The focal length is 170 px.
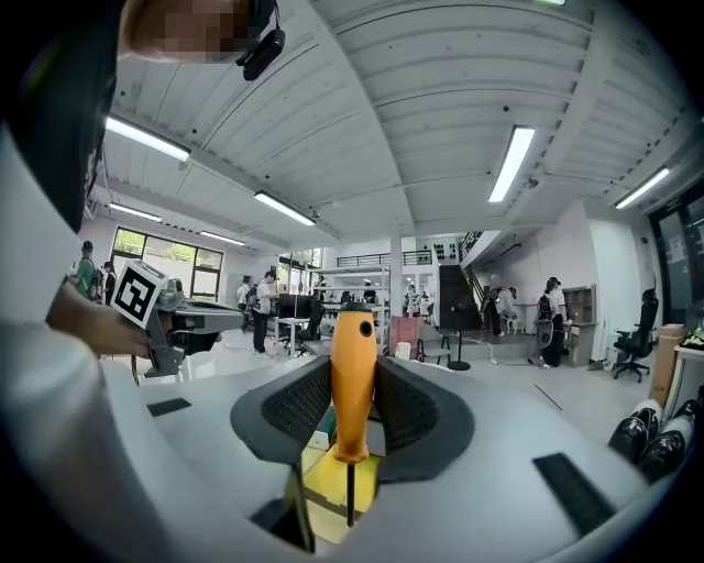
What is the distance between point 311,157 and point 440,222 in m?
2.851

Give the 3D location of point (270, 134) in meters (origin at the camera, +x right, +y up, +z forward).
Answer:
(-0.933, 1.598, 1.427)

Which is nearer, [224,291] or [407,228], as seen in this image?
[407,228]

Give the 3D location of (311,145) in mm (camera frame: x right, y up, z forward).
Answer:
(-484, 1543, 1645)

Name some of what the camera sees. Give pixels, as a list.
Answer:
- screwdriver [352, 374]

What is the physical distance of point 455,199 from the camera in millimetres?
2488

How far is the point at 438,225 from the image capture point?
3322 mm

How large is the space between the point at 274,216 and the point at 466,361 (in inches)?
198.41

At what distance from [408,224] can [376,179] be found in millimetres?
1630

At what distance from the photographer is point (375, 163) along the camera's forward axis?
75.52 inches

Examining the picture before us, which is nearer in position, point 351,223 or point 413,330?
point 413,330

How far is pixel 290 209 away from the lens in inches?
95.54

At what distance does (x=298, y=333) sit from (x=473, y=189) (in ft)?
13.216

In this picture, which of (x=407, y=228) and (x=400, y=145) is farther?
(x=407, y=228)

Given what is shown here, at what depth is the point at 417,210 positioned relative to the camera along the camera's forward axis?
9.886 feet

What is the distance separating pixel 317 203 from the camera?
2974 millimetres

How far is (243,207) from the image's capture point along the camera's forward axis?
9.754ft

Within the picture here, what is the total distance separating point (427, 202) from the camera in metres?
2.720
